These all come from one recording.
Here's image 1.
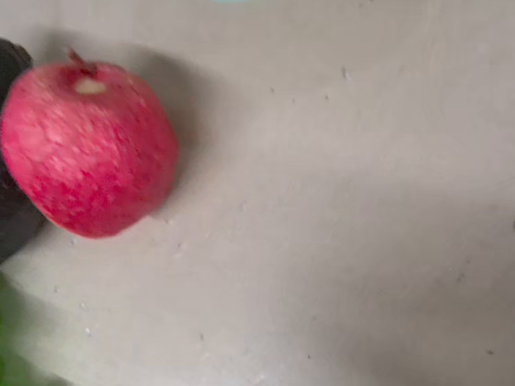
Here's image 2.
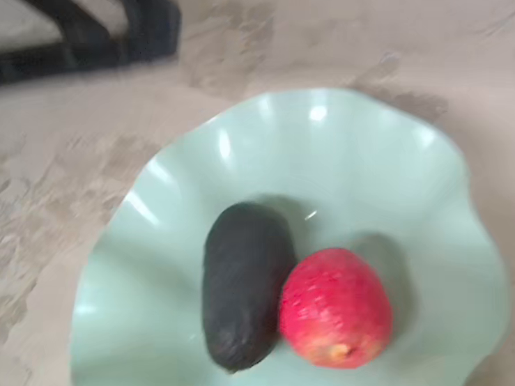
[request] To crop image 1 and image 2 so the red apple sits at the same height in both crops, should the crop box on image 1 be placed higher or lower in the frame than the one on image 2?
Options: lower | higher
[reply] higher
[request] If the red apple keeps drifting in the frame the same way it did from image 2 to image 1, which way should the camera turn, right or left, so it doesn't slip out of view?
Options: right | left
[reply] left
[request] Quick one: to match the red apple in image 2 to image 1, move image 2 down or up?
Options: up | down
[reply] up
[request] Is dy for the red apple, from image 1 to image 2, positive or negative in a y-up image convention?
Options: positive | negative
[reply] negative
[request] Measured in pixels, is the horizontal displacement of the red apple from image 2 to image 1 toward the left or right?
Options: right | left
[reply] left
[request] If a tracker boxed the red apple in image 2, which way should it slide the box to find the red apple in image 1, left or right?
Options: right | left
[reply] left
